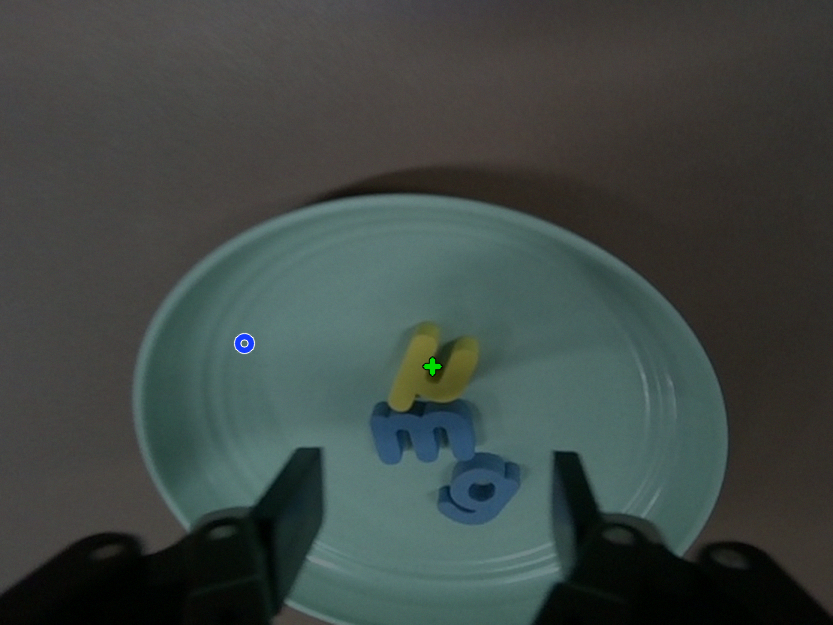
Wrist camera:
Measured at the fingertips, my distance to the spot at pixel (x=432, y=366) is 5.1 cm.
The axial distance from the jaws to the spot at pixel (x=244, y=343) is 4.3 cm.
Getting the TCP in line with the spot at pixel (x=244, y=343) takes 7.0 cm to the left and 3.4 cm up.
